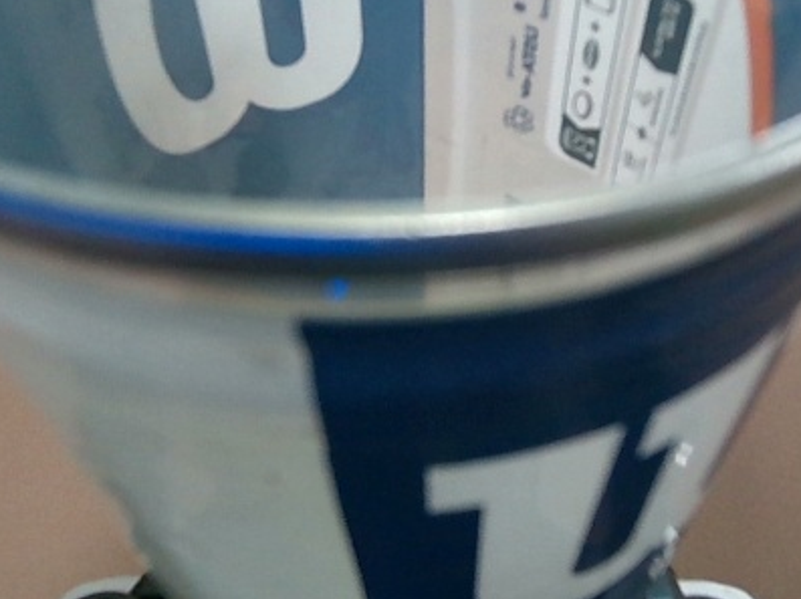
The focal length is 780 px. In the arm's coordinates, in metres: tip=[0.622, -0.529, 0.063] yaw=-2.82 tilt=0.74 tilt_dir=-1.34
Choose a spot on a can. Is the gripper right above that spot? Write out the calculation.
Can: pixel (390, 142)
Where the gripper would land: (421, 556)
Offset right in the image ≈ -0.010 m
Offset up in the image ≈ 0.077 m
Image right, in the arm's axes = (cos(yaw), sin(yaw)) = (cos(-2.82), sin(-2.82)) = (-0.949, -0.316)
Image up, in the arm's axes = (-sin(yaw), cos(yaw)) = (0.316, -0.949)
Move = offset right * image right + offset up * image up = -0.010 * (-0.949, -0.316) + 0.077 * (0.316, -0.949) = (0.034, -0.070) m
Goal = tip + move = (0.622, -0.529) + (0.034, -0.070) = (0.656, -0.599) m
Length of the move = sqrt(0.034^2 + (-0.070)^2) = 0.078 m
Lined up (within 0.02 m)? 0.078 >= 0.02, so no
